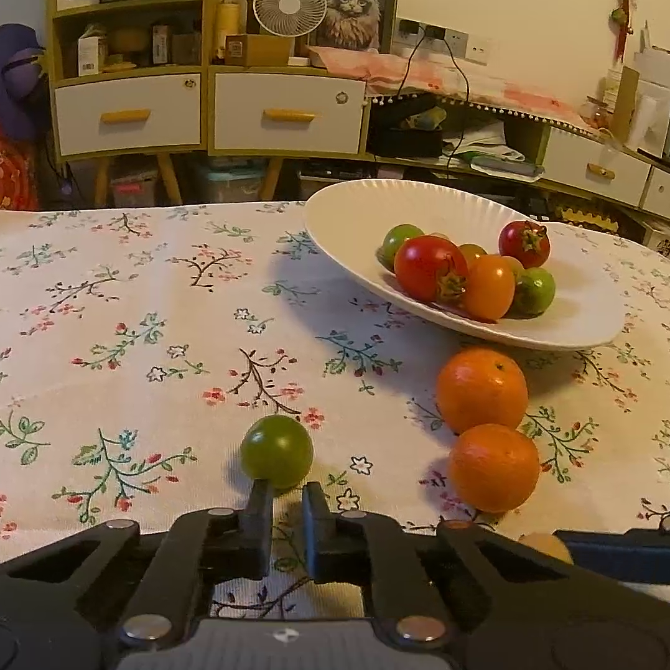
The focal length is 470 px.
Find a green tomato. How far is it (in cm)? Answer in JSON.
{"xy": [277, 451], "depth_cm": 15.8}
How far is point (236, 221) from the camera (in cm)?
34.8
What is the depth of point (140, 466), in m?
0.177
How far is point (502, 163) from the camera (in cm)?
105.1
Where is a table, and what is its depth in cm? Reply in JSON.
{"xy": [81, 346], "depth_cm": 22.7}
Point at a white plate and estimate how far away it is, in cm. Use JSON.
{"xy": [423, 203], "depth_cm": 32.7}
